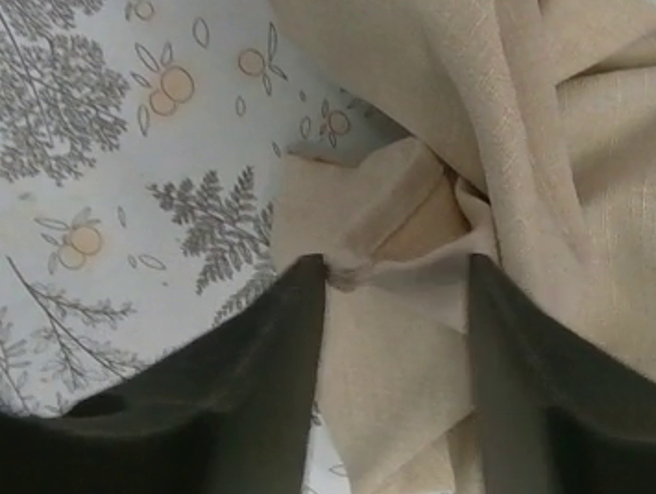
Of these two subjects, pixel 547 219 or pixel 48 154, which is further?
pixel 48 154

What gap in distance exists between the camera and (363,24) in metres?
0.167

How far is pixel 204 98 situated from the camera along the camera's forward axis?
231 mm

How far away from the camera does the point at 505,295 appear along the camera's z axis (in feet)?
0.375

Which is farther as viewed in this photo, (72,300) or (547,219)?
(72,300)

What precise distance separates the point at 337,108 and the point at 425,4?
94mm

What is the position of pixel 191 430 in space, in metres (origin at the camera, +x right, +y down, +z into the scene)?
(-0.011, 0.015, 0.063)

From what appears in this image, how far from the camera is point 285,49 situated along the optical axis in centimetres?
22.7

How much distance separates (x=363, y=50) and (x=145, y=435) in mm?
139

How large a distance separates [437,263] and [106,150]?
132 mm

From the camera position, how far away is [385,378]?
229 millimetres

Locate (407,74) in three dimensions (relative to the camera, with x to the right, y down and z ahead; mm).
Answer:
(19, -41, 169)

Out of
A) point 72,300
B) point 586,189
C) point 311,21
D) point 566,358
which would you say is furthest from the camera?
point 72,300

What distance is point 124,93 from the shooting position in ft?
0.751

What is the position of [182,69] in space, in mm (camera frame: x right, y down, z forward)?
(-45, -55, 227)

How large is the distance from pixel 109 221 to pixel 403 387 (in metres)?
0.108

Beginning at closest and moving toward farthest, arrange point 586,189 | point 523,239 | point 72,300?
point 523,239 → point 586,189 → point 72,300

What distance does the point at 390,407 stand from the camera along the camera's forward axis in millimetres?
231

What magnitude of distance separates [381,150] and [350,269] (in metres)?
0.072

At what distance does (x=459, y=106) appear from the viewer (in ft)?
0.529

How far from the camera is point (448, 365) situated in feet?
0.708

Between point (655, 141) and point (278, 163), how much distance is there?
11.9 centimetres

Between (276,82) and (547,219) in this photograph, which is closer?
(547,219)
